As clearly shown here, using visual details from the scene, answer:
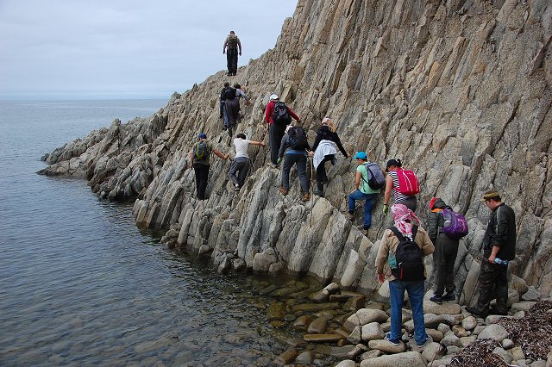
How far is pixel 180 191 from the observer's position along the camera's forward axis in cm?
3044

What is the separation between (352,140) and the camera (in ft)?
78.3

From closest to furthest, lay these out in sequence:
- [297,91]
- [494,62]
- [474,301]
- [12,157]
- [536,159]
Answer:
[474,301]
[536,159]
[494,62]
[297,91]
[12,157]

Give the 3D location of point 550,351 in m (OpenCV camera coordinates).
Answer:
(6.78, 4.16, 11.17)

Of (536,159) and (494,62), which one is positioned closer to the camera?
(536,159)

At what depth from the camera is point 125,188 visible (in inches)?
1626

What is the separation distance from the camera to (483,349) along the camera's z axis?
1200cm

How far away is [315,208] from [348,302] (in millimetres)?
5089

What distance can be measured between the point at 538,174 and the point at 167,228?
863 inches

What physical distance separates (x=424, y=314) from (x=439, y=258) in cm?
207

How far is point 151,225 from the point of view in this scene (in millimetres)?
31281

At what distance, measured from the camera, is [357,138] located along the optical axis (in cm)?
2362

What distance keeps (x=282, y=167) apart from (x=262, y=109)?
6946 millimetres

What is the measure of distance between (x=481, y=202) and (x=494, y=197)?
3.93 meters

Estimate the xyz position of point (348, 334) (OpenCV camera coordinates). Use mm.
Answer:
(2438, 5124, 15328)

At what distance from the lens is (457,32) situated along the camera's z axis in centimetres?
2400

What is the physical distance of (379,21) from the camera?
2762cm

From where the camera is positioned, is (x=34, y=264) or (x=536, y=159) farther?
(x=34, y=264)

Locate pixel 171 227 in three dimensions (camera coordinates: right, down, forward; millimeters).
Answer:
(-6881, 2860, 29734)

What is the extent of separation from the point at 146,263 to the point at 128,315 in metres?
6.18

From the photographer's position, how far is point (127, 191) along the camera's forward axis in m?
41.2

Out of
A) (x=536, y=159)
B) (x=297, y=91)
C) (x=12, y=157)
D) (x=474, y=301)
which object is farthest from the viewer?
(x=12, y=157)

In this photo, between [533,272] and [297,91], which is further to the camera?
[297,91]
